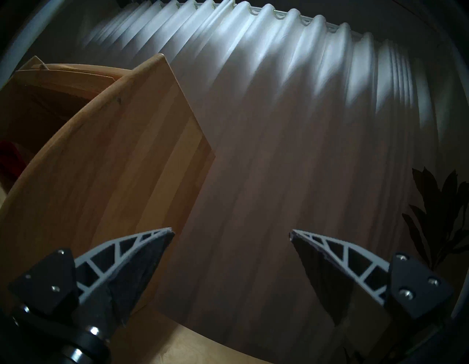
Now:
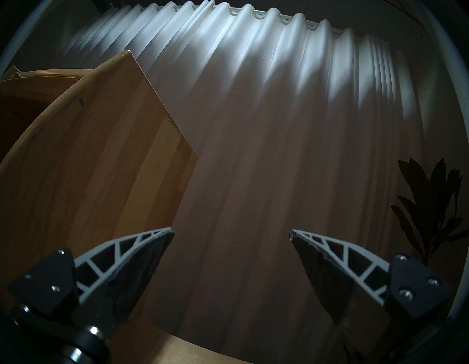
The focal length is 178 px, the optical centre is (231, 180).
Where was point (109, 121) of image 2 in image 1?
[143, 120]
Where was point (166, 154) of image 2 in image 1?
[188, 152]
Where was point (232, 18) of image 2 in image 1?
[252, 18]
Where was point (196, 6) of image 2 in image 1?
[216, 4]
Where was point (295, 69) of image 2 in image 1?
[313, 71]
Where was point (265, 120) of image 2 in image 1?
[281, 121]
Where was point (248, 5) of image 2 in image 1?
[268, 5]
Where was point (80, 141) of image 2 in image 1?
[116, 137]
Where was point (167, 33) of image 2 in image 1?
[187, 30]
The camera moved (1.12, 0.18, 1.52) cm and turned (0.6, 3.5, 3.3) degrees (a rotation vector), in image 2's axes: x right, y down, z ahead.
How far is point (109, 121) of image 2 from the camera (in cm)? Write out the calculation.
In image 1: (143, 120)
Lens distortion: too large to triangulate
Depth by eye ≈ 16.2 cm
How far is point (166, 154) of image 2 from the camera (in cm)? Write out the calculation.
In image 1: (188, 152)
Lens distortion: small
Without the rotation = (188, 152) rotated by (-0.6, -3.5, -3.3) degrees = (175, 156)
Shift in x = 175 - 166 = 9 px, too small to triangulate
Depth by eye ≈ 29.4 cm
